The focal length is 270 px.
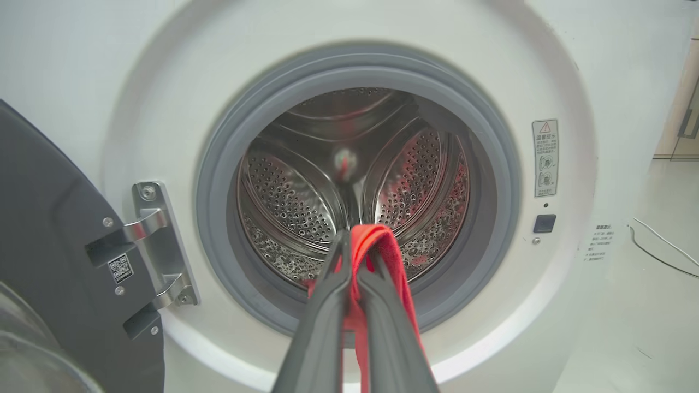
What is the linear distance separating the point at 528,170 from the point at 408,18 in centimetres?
17.9

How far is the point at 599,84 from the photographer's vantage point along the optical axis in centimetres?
21.1

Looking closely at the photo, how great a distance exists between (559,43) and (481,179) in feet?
0.423

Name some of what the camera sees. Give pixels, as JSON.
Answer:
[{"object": "glossy black round door", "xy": [49, 246]}]

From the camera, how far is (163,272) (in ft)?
0.806

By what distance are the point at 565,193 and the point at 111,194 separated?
1.375 ft

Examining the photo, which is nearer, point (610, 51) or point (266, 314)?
point (610, 51)

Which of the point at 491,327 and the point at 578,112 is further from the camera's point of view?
the point at 491,327

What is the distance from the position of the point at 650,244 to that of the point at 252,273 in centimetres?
163.5

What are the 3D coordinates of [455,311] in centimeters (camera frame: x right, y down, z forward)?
(12.0, 13.5, 30.6)

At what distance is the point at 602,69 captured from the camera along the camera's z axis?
206mm

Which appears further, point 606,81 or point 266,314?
point 266,314

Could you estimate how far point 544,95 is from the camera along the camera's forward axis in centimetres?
22.6

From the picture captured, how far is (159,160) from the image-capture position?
0.731ft

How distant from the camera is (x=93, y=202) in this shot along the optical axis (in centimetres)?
17.4

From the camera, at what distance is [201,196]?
23.7 centimetres

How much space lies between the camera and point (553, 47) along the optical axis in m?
0.202

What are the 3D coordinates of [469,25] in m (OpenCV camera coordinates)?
(0.090, -0.129, 0.198)
